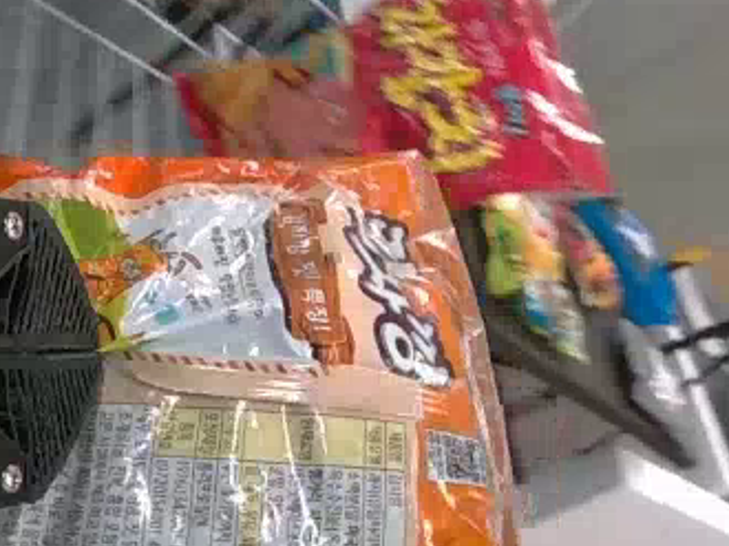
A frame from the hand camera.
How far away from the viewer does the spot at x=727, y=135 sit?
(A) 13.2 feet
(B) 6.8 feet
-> B
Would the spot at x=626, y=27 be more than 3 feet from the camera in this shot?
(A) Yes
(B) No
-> A
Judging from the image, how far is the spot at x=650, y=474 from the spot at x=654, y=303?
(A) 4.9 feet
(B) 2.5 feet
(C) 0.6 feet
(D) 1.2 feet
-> D
